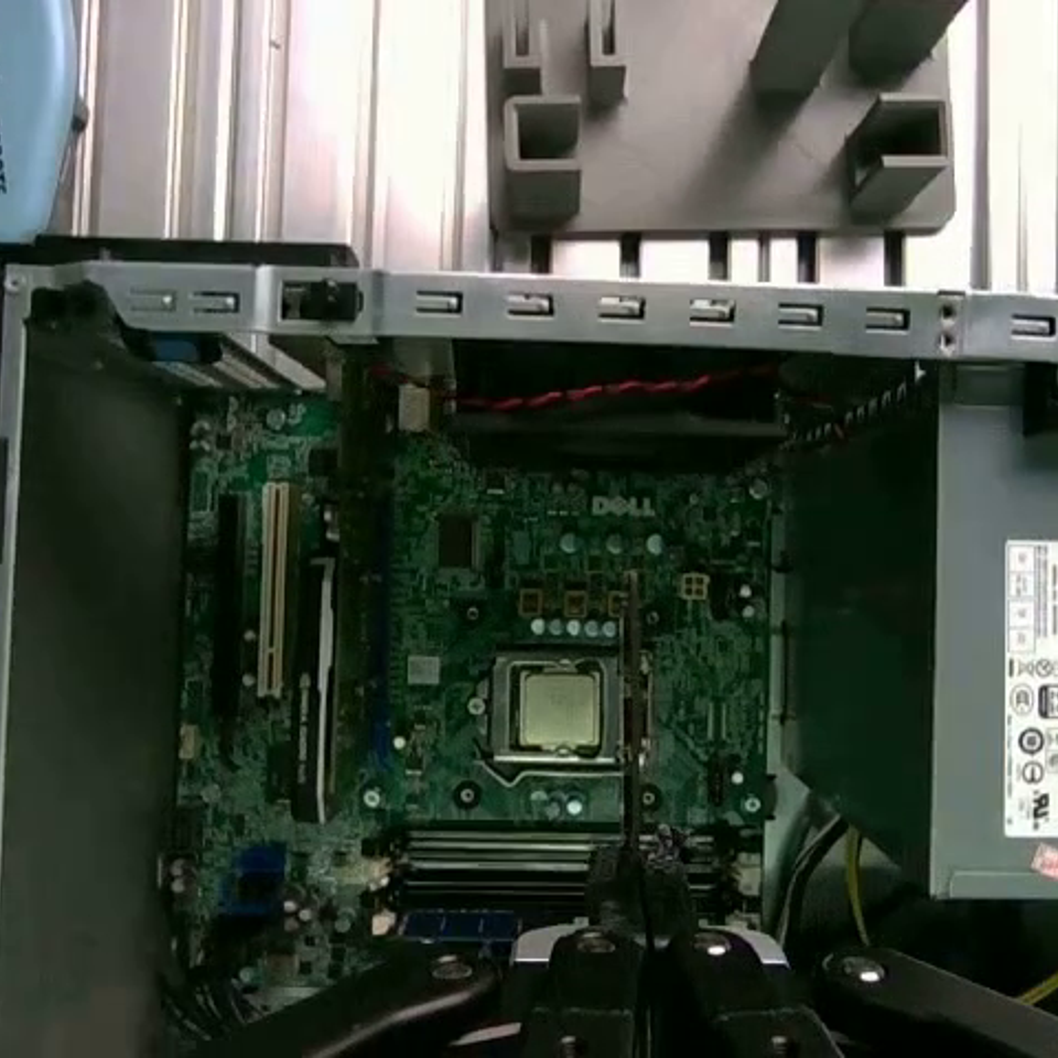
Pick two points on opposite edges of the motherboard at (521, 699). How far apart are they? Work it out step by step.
True size ≈ 24.3 cm
Opposite edges: (183, 680), (768, 714)
Size in the image = √((768 − 183)² + (714 − 680)²) = 586 px
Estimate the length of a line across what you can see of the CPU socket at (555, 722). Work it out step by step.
True size ≈ 4.9 cm
Opposite edges: (555, 651), (555, 770)
Size in the image = 770 − 651 = 119 px
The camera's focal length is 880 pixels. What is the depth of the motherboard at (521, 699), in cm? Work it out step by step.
Distance = focal length × true size ÷ size in the image = 880 × 24.3 ÷ 586 = 36.5 cm
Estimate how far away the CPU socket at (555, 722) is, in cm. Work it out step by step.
Distance = focal length × true size ÷ size in the image = 880 × 4.9 ÷ 119 = 36.2 cm
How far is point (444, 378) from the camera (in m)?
0.24
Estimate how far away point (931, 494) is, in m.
0.23
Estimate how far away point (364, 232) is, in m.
0.38
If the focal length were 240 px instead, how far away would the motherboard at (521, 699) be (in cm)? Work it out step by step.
Distance = focal length × true size ÷ size in the image = 240 × 24.3 ÷ 586 = 10.0 cm
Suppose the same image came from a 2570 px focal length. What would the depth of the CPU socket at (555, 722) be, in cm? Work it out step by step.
Distance = focal length × true size ÷ size in the image = 2570 × 4.9 ÷ 119 = 105.8 cm
